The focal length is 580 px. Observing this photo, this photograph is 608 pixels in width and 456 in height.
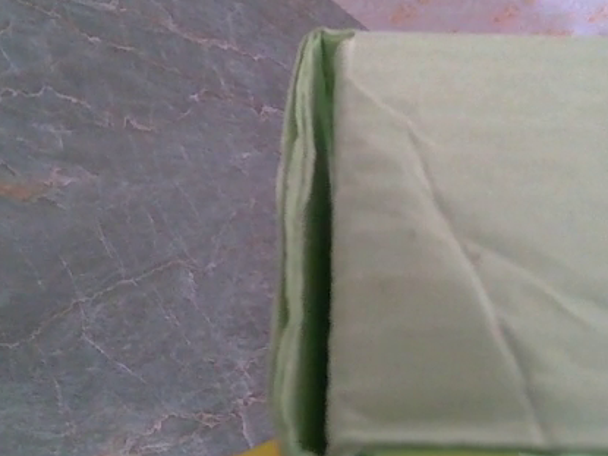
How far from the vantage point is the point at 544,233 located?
0.199ft

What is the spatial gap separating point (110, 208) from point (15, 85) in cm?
5.7

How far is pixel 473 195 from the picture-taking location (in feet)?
0.20

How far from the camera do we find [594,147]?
6.3cm

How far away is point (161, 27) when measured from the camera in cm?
29.6

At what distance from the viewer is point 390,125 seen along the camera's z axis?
0.07m

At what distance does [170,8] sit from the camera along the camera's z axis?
0.31 metres

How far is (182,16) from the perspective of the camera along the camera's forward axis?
0.31 metres

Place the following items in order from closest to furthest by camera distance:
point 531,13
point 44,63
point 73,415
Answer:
point 73,415, point 44,63, point 531,13

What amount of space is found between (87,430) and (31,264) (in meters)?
0.06

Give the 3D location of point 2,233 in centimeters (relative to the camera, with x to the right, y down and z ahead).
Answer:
(-10.0, 0.2, 19.8)

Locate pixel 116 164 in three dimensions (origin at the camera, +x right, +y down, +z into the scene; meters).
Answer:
(-0.076, -0.026, 0.242)

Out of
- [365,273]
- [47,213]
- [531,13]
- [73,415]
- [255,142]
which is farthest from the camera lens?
[531,13]

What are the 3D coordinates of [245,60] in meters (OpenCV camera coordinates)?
(-0.034, -0.097, 0.338)

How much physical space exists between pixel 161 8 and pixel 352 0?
20.8 centimetres

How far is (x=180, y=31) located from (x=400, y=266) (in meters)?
0.28

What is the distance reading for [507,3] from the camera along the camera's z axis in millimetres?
479

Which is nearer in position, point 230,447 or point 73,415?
point 73,415

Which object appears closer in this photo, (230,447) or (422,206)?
(422,206)

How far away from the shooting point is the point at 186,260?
0.25 meters

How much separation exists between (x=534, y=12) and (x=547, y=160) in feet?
1.63

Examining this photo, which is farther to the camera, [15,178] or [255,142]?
[255,142]

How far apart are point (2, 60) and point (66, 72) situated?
0.99 inches
